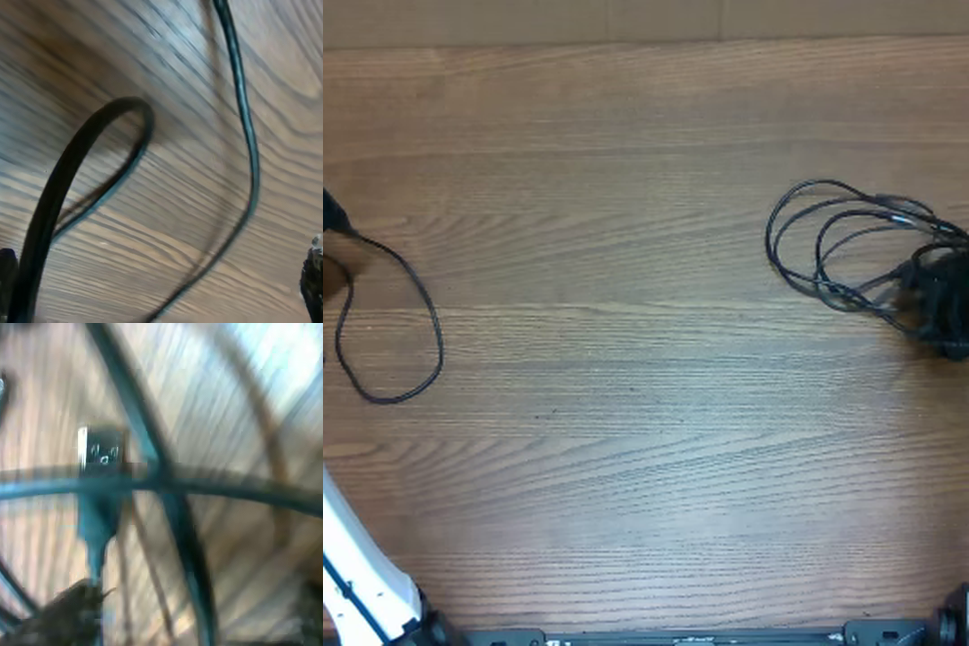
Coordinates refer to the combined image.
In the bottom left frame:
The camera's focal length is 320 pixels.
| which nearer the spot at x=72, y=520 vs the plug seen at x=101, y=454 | plug seen at x=101, y=454 |
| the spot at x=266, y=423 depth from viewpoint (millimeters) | 80 |
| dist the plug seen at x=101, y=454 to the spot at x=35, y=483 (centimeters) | 4.4 |
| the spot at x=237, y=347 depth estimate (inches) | 3.1 |
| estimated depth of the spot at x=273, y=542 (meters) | 0.090 |
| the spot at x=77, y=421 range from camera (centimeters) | 11.7 |
